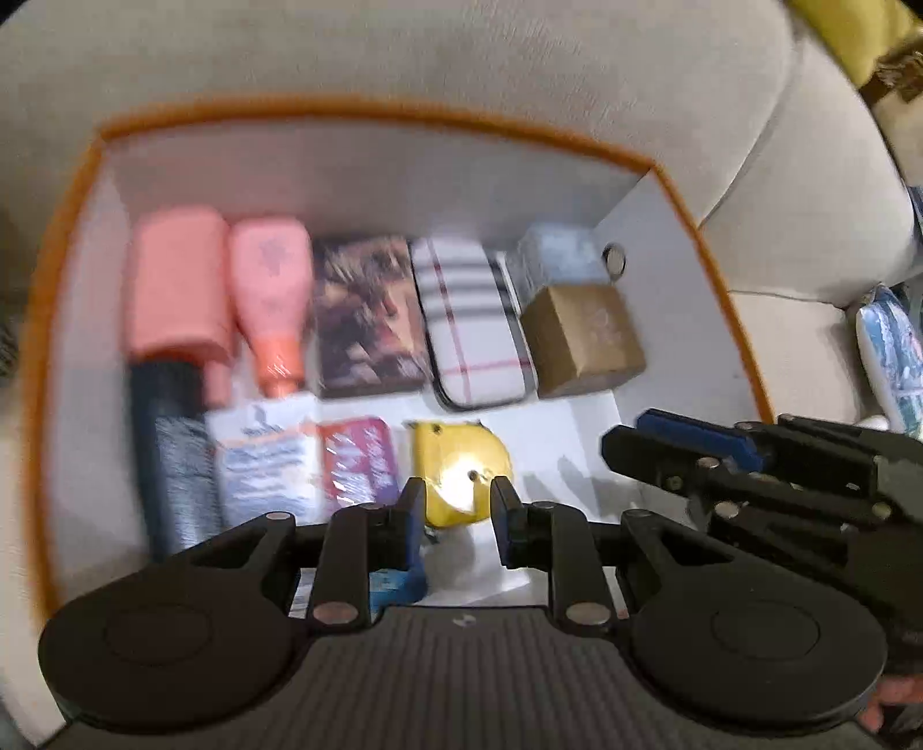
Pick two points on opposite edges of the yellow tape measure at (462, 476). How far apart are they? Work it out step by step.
Actual span ≈ 4.2 cm
Opposite edges: (459, 424), (466, 524)
Apparent span = √((466 - 459)² + (524 - 424)²) = 100 px
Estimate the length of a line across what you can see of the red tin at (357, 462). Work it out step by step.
Actual span ≈ 3.4 cm
Opposite edges: (323, 468), (395, 457)
Apparent span = √((395 - 323)² + (468 - 457)²) = 73 px
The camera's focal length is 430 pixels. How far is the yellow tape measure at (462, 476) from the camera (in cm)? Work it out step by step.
Depth = focal length · actual span / apparent span = 430 · 4.2 / 100 = 18.1 cm
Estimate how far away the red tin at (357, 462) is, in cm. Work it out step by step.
Depth = focal length · actual span / apparent span = 430 · 3.4 / 73 = 20.0 cm
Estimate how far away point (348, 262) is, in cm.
21.8
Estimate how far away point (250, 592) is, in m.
0.060
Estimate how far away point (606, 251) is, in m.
0.257
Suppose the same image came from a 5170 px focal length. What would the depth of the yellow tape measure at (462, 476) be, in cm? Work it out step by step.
Depth = focal length · actual span / apparent span = 5170 · 4.2 / 100 = 217.1 cm
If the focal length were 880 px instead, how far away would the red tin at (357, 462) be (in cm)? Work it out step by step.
Depth = focal length · actual span / apparent span = 880 · 3.4 / 73 = 41.0 cm
